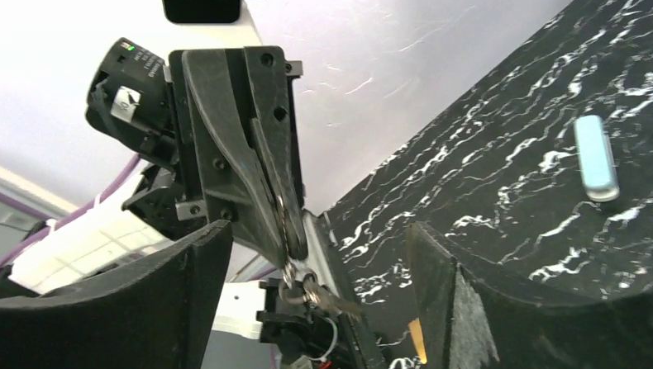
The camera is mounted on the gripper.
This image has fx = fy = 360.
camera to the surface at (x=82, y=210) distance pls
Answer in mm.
It's roughly 354 mm from the lens.
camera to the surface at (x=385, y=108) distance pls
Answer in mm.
It's roughly 733 mm from the lens.
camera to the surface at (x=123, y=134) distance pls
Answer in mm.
It's roughly 275 mm from the lens.
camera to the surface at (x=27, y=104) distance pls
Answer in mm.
It's roughly 575 mm from the lens.
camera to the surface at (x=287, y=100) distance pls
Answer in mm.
It's roughly 198 mm from the lens.
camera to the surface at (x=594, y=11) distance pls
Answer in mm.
It's roughly 606 mm from the lens.
